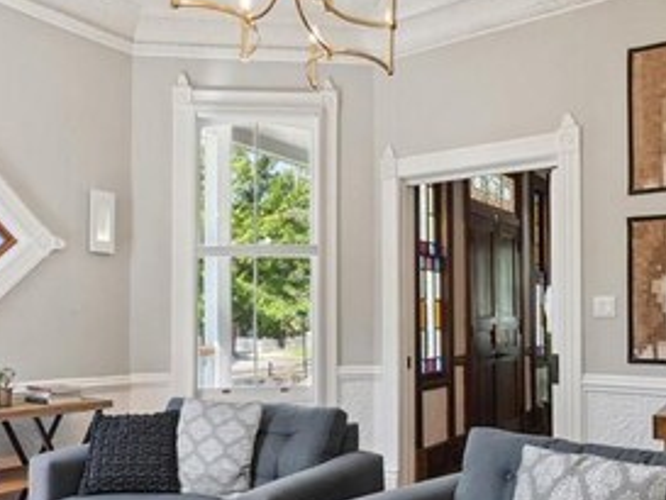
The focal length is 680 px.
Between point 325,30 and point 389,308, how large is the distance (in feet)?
5.86

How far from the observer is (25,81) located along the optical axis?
3799 mm

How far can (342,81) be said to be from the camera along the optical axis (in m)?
4.49

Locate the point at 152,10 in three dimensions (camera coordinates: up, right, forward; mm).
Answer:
(1413, -1091, 4305)

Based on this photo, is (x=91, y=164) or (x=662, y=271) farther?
(x=91, y=164)

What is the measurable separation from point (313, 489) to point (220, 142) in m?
2.71

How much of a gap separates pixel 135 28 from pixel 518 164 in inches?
96.7

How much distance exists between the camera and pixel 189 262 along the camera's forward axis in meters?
4.20

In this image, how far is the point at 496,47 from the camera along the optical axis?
413 centimetres

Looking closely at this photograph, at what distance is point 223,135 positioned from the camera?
14.5ft

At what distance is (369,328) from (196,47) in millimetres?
2056

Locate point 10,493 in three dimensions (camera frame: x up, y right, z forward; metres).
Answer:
(-1.23, -1.61, 3.27)

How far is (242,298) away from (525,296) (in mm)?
3452

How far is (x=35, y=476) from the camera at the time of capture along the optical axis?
8.79 ft

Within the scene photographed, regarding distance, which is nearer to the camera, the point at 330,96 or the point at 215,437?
the point at 215,437

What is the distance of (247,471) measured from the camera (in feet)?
8.78

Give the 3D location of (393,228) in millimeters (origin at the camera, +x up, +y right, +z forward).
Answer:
(117, 383, 4332)

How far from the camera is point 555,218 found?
3820 millimetres

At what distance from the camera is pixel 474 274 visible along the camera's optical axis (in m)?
5.52

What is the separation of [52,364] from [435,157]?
2549mm

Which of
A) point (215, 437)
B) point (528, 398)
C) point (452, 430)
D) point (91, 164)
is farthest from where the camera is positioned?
point (528, 398)

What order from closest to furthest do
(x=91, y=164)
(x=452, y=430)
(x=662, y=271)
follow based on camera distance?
(x=662, y=271)
(x=91, y=164)
(x=452, y=430)
